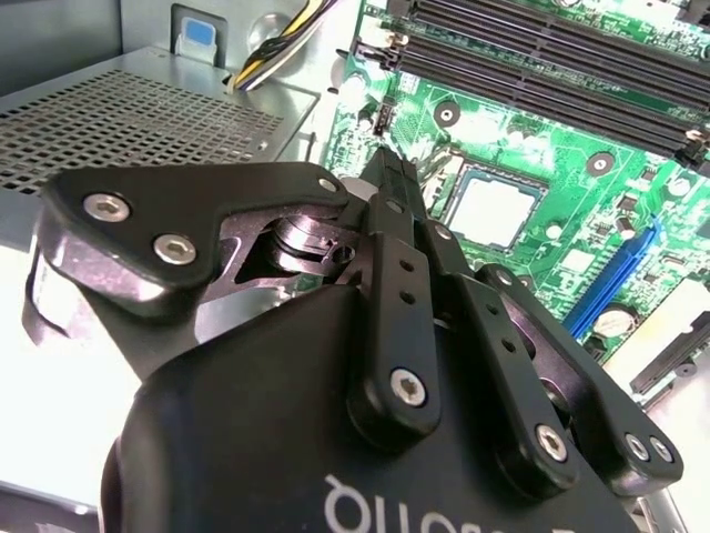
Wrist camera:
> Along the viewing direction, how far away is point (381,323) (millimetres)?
80 millimetres
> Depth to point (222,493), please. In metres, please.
0.052 metres
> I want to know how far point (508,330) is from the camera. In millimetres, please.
98 millimetres
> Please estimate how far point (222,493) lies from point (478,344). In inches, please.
2.3 inches
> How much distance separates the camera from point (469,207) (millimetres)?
218 millimetres
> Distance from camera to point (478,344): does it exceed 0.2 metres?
no
